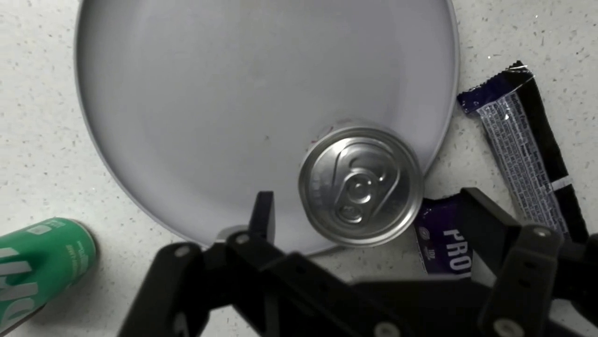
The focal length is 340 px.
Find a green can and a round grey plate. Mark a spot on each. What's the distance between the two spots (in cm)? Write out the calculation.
Green can: at (46, 251), depth: about 23.9 cm
Round grey plate: at (212, 76), depth: about 24.7 cm
Gap across the image: about 16.8 cm
Depth gap = 24.7 - 23.9 = 0.8 cm
Distance = sqrt(gap across the image^2 + depth gap^2) = sqrt(16.8^2 + 0.8^2) = 16.8 cm
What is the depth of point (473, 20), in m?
0.228
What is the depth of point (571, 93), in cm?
23.1
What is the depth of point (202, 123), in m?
0.254
